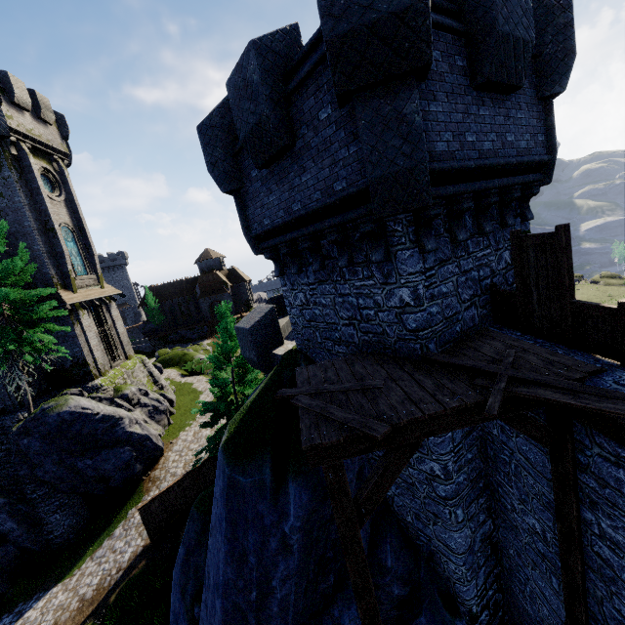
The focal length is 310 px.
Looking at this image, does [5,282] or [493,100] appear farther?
[5,282]

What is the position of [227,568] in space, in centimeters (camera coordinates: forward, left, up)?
(656, 179, -538)

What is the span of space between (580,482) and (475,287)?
3679 mm

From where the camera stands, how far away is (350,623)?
6.46 metres

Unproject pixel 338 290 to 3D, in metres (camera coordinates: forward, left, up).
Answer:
(7.27, -0.60, 0.51)

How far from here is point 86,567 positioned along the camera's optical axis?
16047mm

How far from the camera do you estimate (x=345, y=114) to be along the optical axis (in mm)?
5000

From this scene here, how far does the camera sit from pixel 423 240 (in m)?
5.41

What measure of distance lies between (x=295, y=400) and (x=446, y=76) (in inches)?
233

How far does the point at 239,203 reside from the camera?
879cm

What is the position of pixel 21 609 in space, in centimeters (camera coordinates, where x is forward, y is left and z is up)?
(1521, 1414, -1447)

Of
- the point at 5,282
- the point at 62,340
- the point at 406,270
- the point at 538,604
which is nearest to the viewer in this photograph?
the point at 406,270

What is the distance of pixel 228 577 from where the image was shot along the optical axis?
6527mm

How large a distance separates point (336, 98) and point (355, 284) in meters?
3.37

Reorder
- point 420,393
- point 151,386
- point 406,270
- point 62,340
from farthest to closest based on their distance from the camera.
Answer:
point 151,386
point 62,340
point 406,270
point 420,393

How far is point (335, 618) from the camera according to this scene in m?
6.61

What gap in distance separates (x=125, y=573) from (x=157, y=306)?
51.7m

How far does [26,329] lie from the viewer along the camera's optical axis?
16.2m

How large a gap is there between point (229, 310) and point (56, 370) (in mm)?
14358

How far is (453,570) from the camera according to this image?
6.91 meters

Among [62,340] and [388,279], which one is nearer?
[388,279]

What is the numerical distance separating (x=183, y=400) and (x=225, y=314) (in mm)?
15399
